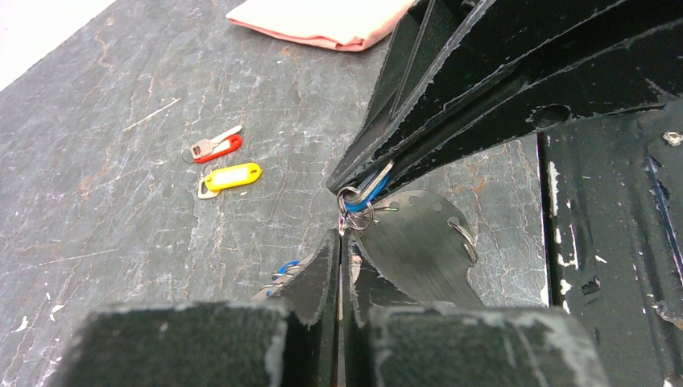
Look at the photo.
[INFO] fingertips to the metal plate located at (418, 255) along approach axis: 2.9 centimeters
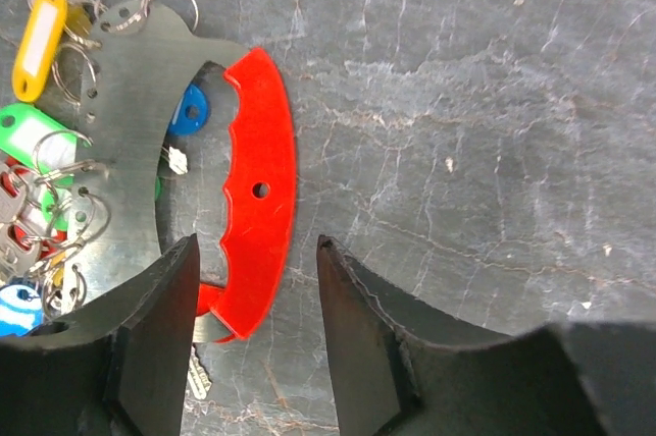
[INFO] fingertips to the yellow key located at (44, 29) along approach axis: 8.1 centimeters
